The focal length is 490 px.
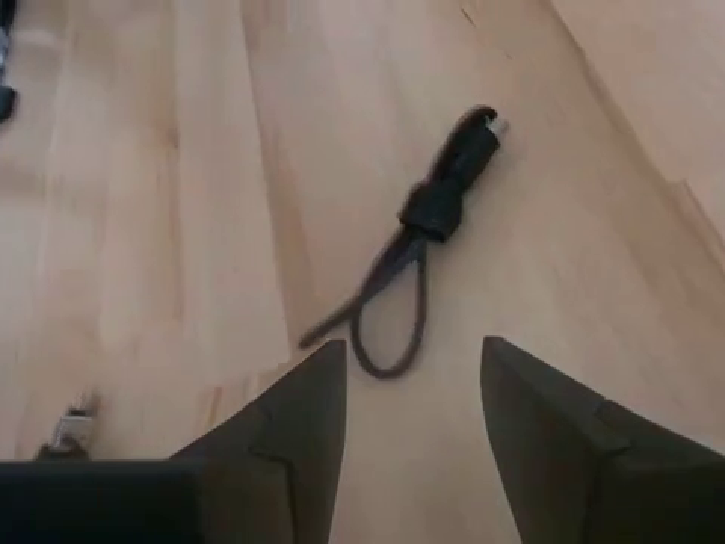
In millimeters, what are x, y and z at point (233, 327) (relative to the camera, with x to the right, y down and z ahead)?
(-51, 22, 195)

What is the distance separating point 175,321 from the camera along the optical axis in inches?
8.19

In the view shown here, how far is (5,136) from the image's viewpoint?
0.325 meters

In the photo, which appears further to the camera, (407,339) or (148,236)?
(148,236)

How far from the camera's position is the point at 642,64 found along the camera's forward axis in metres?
0.173

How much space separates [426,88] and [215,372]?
145 millimetres

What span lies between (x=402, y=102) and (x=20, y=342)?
0.707ft

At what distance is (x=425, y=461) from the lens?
14.9 centimetres

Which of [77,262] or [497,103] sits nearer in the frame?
[497,103]

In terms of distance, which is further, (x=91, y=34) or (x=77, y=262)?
(x=91, y=34)

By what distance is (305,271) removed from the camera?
19.3 centimetres

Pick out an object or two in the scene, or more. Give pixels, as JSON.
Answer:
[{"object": "cable", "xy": [423, 227]}]

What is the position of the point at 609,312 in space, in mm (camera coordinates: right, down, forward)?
(75, 12, 146)

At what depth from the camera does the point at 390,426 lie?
0.514ft

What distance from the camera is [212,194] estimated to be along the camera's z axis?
0.754 ft

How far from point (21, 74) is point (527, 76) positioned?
1.158 ft

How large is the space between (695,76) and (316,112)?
14.8 centimetres

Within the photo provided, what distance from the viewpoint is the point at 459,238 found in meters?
0.173
